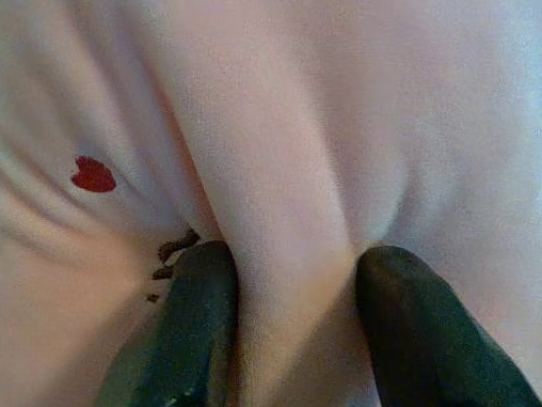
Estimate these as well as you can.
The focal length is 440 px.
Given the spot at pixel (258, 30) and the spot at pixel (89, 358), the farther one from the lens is the spot at pixel (89, 358).
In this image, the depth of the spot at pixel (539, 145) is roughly 9.7 centimetres.
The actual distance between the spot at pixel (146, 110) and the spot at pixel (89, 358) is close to 6.2 centimetres.
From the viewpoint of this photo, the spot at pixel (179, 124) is 8.3 centimetres away.
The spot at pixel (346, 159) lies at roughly 8.8 centimetres from the camera.
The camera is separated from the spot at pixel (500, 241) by 9.9 centimetres.
